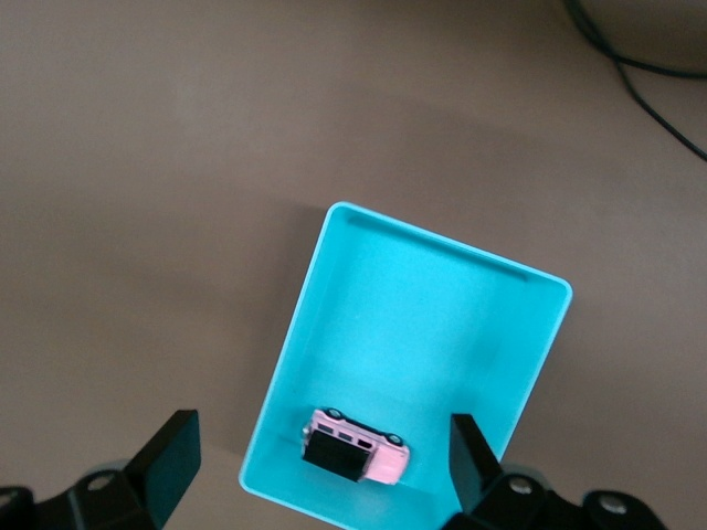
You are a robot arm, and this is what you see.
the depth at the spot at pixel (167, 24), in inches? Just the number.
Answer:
19.5
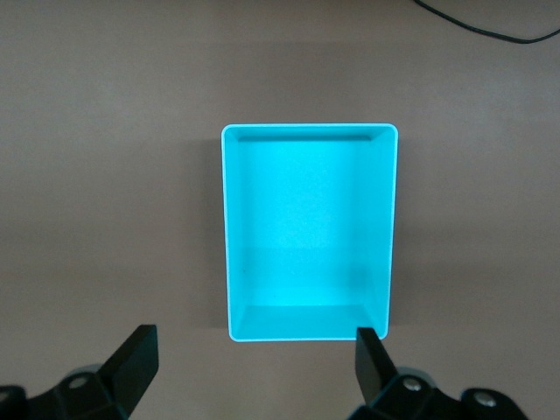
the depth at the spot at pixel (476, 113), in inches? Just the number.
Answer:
21.6
